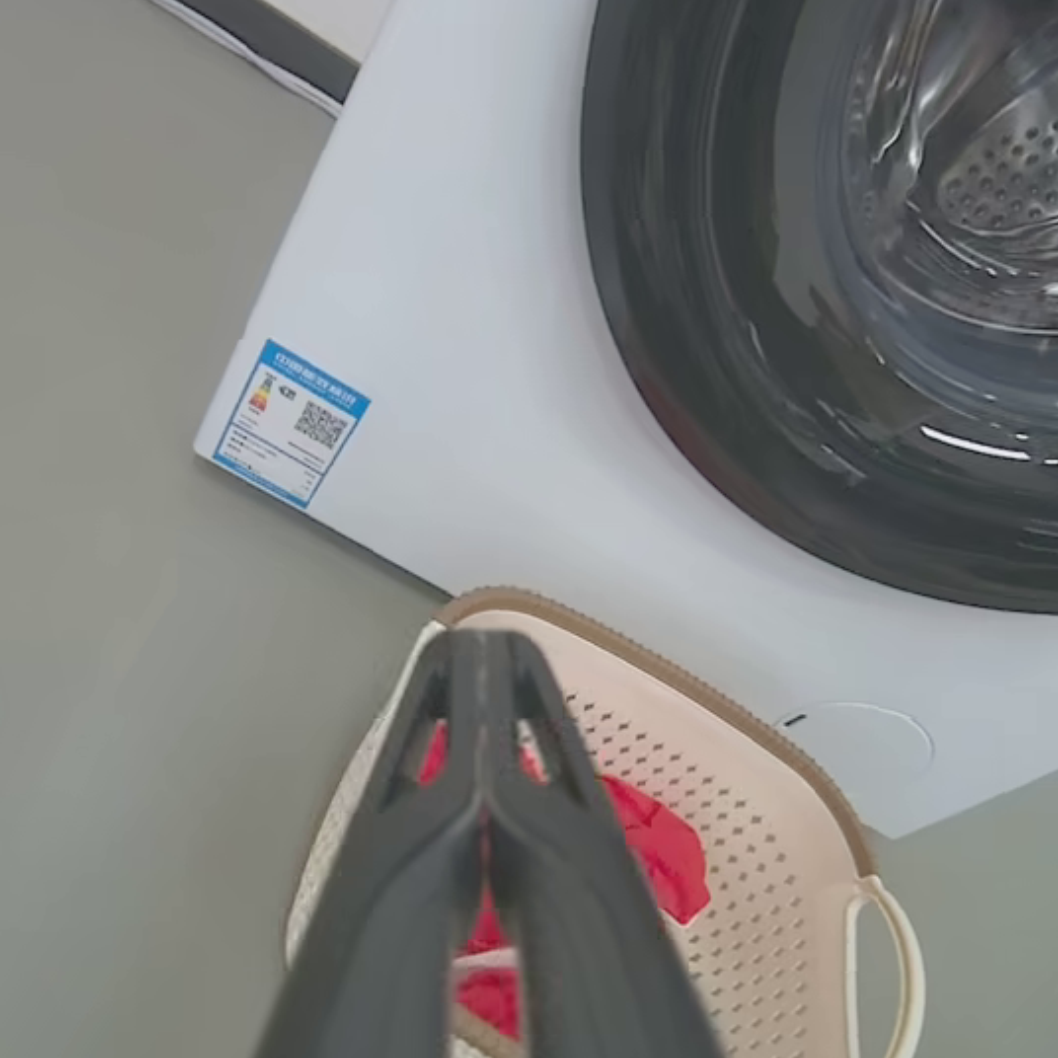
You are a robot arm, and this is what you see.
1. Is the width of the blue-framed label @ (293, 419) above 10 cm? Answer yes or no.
No.
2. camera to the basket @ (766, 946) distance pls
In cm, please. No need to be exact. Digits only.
59
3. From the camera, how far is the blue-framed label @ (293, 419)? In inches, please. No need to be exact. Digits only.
25
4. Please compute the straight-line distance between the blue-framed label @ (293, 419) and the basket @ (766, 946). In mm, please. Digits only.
447
